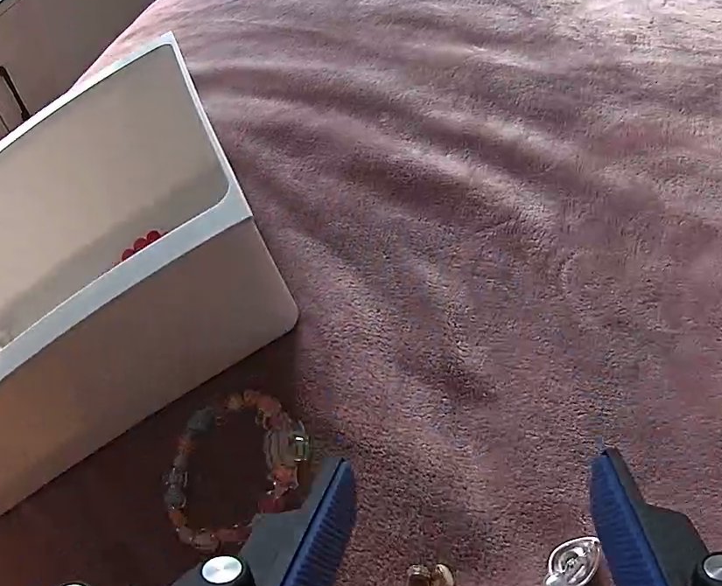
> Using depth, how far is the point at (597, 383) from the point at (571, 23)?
301 mm
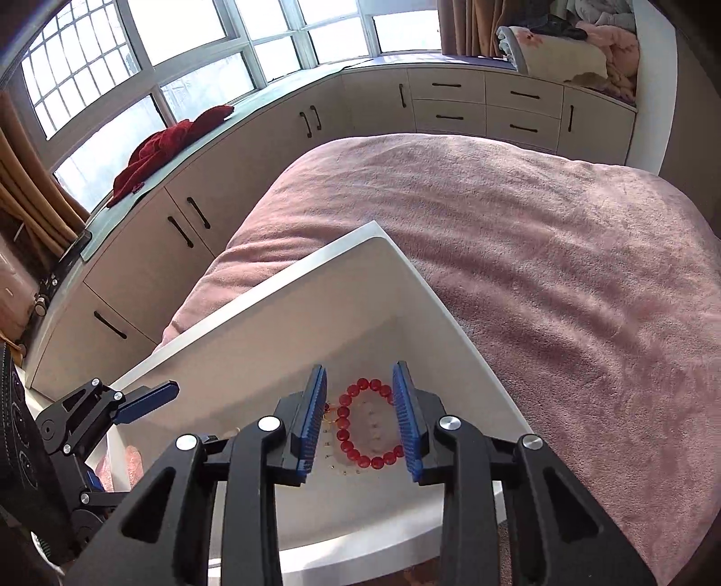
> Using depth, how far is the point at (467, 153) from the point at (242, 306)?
367 mm
